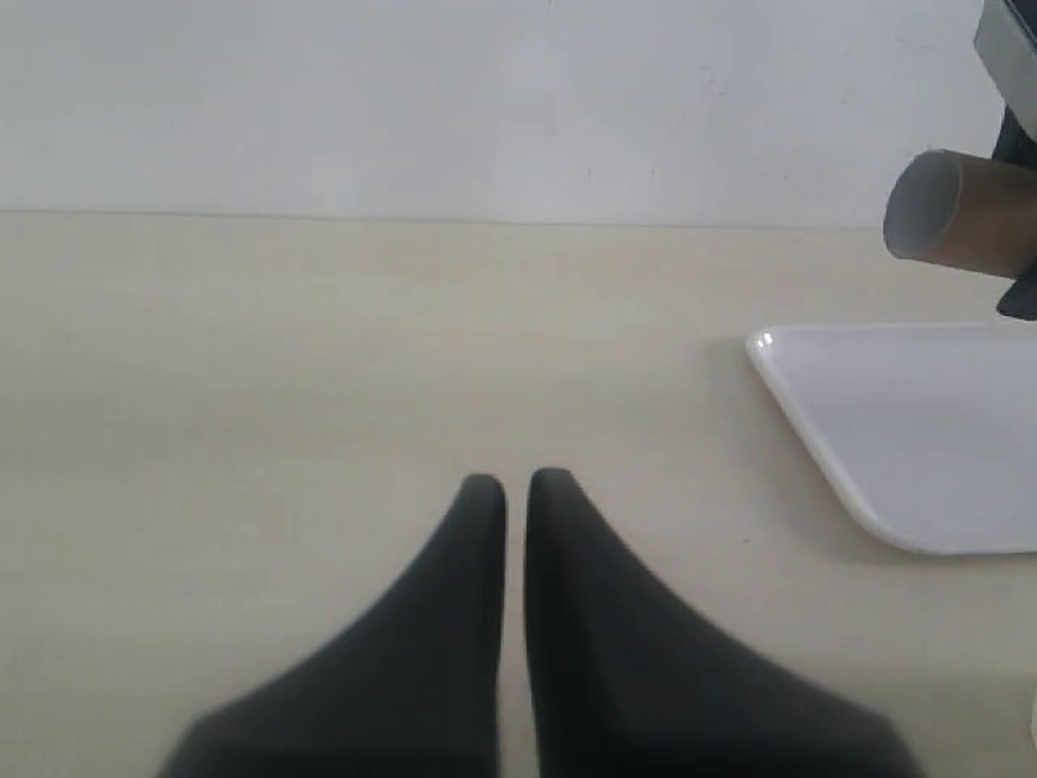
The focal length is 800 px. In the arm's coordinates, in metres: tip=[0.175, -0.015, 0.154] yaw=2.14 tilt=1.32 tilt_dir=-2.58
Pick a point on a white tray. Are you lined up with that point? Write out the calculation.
White tray: pixel (916, 417)
Spot straight below the gripper: below the image
Error right in the image ≈ 0.232 m
Error up in the image ≈ 0.270 m
Image right, in the arm's axes = (cos(yaw), sin(yaw)) = (cos(2.14), sin(2.14)) = (-0.539, 0.842)
Image up, in the arm's axes = (-sin(yaw), cos(yaw)) = (-0.842, -0.539)
Move = error right × image right + error up × image up = 0.232 × (-0.539, 0.842) + 0.270 × (-0.842, -0.539) = (-0.352, 0.050) m
Target = tip + move = (0.175, -0.015) + (-0.352, 0.050) = (-0.177, 0.035) m
Length of the move = √((-0.352)² + 0.050²) = 0.356 m
Lined up (within 0.02 m)? 0.356 ≥ 0.02, so no
